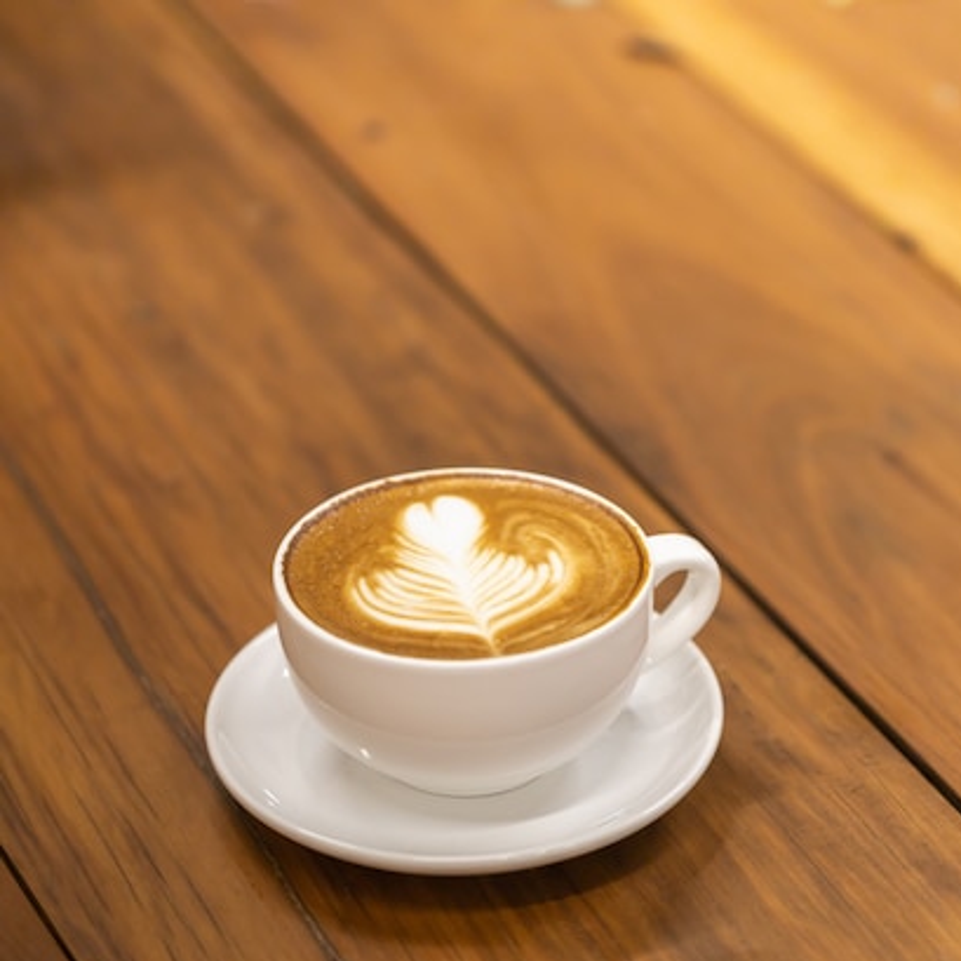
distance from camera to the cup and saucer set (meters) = 0.898
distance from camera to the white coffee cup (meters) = 0.895
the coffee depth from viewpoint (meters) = 0.933
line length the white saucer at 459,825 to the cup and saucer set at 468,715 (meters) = 0.042
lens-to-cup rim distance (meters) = 0.898
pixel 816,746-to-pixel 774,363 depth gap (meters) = 0.228
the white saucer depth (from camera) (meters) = 0.924
